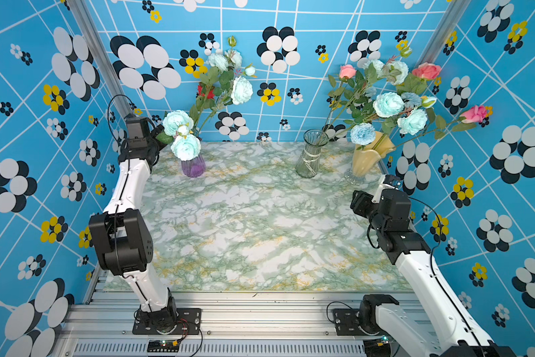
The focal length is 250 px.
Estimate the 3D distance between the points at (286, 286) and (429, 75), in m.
0.890
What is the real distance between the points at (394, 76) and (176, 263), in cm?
97.6
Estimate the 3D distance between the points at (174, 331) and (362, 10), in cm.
117.0
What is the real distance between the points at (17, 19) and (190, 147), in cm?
51.3
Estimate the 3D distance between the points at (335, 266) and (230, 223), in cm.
40.7
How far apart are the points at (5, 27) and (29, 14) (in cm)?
8.9
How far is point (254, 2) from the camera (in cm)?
79.1
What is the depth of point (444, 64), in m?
0.851
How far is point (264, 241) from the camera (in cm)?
92.1
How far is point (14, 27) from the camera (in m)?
0.573
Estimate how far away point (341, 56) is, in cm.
92.2
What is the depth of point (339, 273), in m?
0.843
